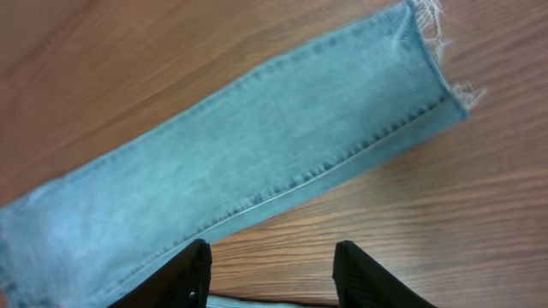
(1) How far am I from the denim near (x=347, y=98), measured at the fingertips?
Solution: 22.6 cm
